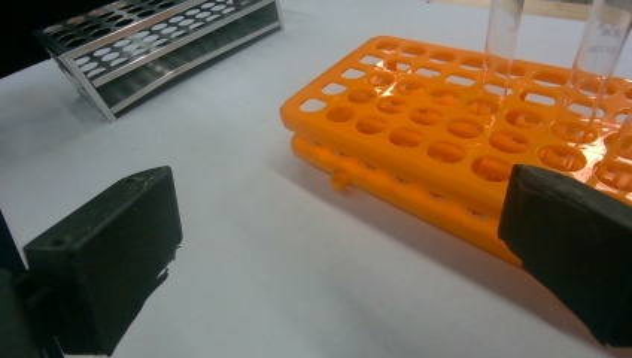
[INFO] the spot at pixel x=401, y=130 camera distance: 18.0 centimeters.
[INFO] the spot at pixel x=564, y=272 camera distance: 6.9 centimeters.
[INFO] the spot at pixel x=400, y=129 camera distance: 18.0 centimeters.
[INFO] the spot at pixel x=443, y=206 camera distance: 17.0 centimeters.
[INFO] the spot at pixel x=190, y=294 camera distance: 18.4 centimeters.
